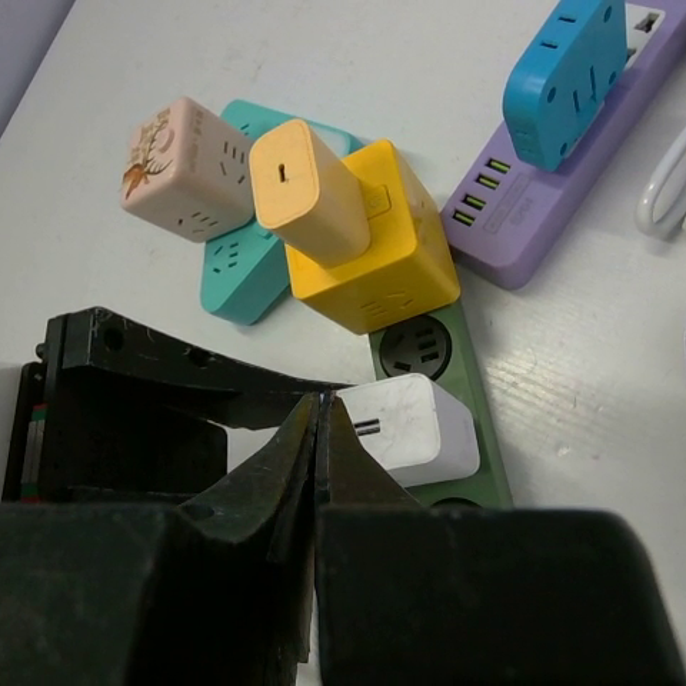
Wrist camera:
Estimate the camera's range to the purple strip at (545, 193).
The camera is 26.5 centimetres from the purple strip at (545, 193).
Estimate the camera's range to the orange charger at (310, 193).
The camera is 19.6 centimetres from the orange charger at (310, 193).
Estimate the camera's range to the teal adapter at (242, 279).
The camera is 32.8 centimetres from the teal adapter at (242, 279).
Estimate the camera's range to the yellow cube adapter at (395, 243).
The camera is 22.4 centimetres from the yellow cube adapter at (395, 243).
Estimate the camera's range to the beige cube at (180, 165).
The camera is 29.0 centimetres from the beige cube at (180, 165).
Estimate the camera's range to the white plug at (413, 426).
The camera is 19.0 centimetres from the white plug at (413, 426).
